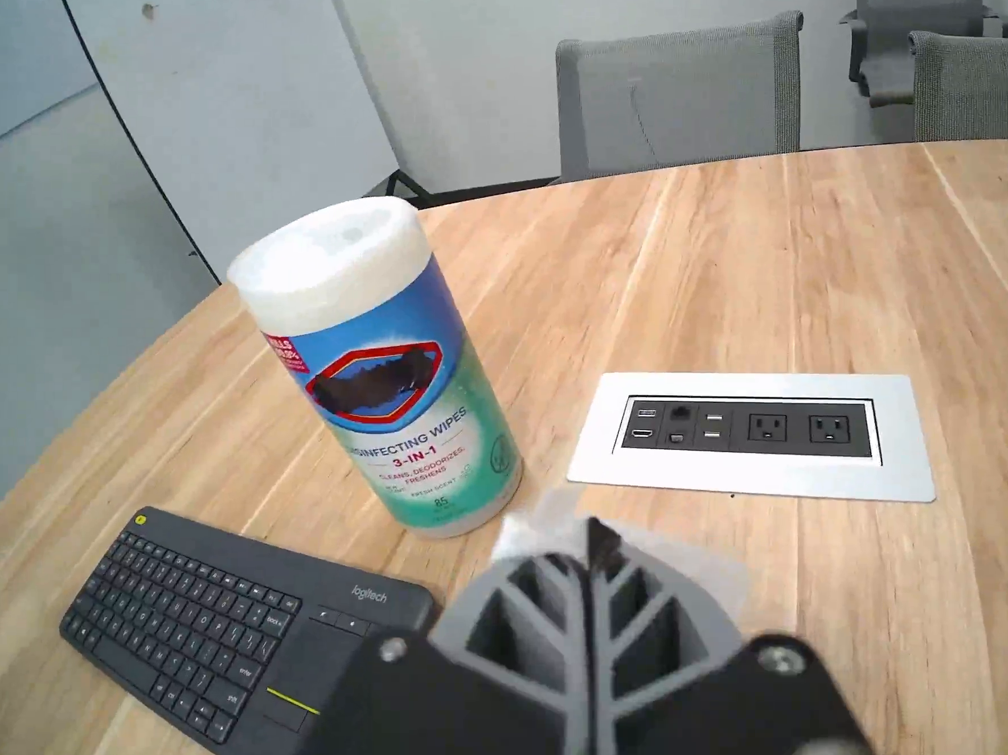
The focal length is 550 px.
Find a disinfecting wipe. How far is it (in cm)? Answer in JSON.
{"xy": [345, 292], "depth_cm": 26.6}
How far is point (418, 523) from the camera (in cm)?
37.6
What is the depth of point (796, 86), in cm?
83.0
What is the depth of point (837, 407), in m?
0.40
